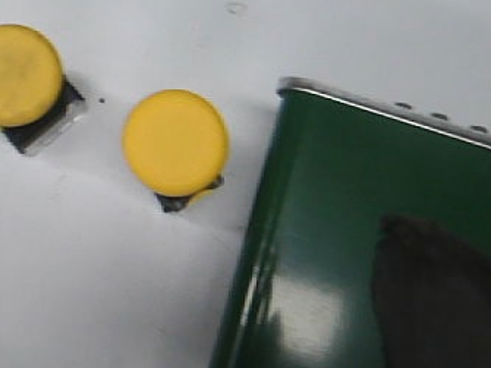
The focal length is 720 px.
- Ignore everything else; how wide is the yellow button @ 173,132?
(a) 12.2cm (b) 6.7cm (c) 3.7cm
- c
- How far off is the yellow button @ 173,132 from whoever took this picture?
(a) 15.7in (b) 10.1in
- b
